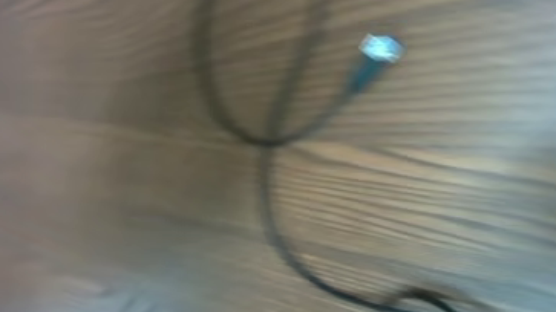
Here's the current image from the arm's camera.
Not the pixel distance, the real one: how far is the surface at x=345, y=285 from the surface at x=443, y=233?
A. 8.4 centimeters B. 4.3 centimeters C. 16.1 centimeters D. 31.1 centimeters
A.
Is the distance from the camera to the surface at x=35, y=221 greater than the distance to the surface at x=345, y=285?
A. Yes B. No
A.
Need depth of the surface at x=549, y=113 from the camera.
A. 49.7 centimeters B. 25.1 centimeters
B.
